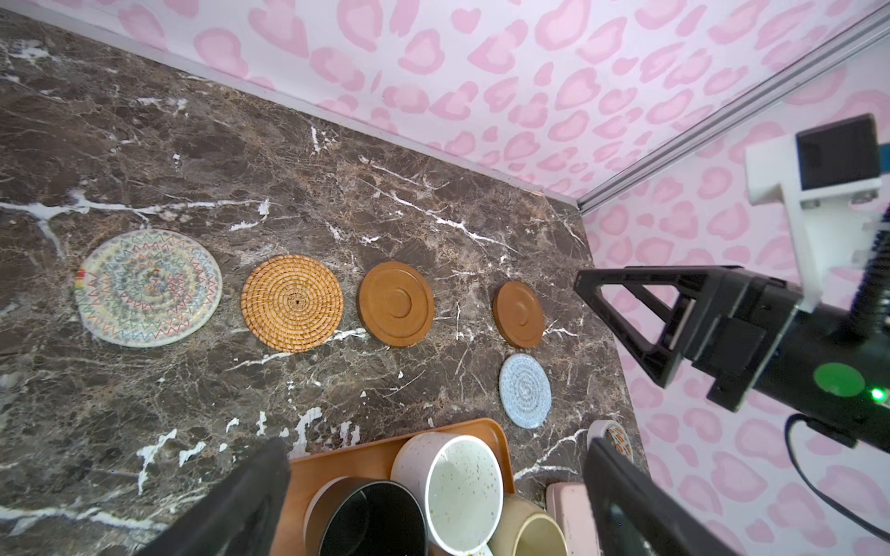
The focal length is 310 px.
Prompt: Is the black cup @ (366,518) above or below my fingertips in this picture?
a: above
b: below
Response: b

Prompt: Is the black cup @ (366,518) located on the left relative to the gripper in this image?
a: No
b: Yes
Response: b

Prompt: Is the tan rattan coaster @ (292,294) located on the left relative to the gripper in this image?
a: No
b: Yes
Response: b

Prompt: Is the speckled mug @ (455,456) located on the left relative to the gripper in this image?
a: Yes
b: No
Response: b

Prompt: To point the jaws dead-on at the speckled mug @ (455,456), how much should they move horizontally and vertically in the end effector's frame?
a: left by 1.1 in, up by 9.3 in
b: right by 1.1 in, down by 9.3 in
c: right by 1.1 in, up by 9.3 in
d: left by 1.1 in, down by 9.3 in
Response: b

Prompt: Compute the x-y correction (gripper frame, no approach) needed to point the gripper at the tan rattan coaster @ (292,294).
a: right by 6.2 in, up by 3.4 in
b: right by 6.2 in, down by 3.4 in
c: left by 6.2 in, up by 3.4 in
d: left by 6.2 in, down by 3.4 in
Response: d

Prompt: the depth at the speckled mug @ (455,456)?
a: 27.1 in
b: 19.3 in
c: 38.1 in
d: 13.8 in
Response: d

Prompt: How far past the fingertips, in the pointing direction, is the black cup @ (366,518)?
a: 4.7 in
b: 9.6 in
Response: a

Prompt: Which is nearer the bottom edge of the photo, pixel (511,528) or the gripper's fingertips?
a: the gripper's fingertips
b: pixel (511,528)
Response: b

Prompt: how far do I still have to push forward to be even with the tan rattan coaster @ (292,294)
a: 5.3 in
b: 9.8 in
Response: b

